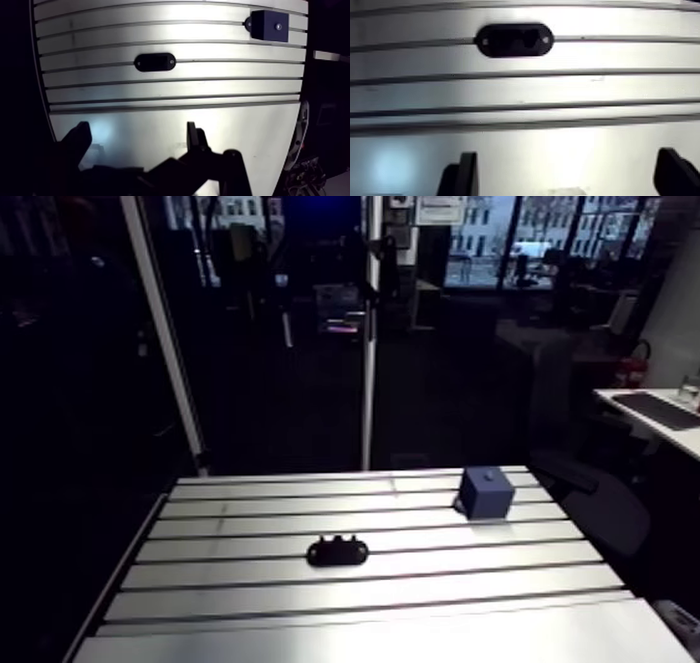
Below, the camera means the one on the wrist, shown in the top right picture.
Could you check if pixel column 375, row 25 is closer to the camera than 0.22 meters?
nope
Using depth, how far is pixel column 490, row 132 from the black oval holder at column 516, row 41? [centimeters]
13.9 centimeters
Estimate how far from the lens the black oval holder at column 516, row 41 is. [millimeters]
483 millimeters
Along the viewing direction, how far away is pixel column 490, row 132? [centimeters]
53.2 centimeters
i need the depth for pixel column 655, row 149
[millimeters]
581 millimeters
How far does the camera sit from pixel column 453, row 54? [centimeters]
50.4 centimeters
